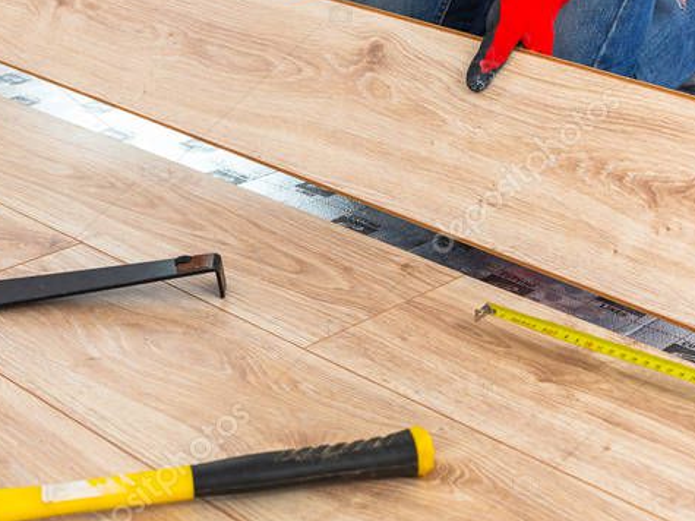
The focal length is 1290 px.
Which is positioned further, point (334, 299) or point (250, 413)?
point (334, 299)

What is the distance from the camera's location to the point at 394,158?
59.7 inches

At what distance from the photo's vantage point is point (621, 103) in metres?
1.35

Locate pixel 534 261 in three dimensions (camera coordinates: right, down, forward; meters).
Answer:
(0.20, 0.00, 1.37)

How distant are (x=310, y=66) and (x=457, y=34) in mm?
203

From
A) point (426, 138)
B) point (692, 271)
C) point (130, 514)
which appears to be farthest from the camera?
point (426, 138)

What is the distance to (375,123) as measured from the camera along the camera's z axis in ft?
5.08

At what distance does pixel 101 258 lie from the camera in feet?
4.80

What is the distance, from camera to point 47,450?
112 cm

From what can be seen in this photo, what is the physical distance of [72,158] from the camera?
1725mm

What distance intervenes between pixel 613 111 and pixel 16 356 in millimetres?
652

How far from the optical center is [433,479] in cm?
106

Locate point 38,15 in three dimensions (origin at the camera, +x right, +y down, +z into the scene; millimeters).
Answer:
(-464, -370, 1989)

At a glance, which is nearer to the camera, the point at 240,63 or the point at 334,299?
the point at 334,299

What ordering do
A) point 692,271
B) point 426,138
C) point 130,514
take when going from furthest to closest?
point 426,138 → point 692,271 → point 130,514

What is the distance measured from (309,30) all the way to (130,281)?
47 cm

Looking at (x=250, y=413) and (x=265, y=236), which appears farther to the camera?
(x=265, y=236)

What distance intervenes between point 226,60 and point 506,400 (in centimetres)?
74

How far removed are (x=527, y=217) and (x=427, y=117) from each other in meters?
0.20

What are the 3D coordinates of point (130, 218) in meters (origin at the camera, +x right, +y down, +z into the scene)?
(-0.26, -0.05, 1.56)

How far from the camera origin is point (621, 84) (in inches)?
53.1

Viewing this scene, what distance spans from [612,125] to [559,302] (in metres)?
0.49

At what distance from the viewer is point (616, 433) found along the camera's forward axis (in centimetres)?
112
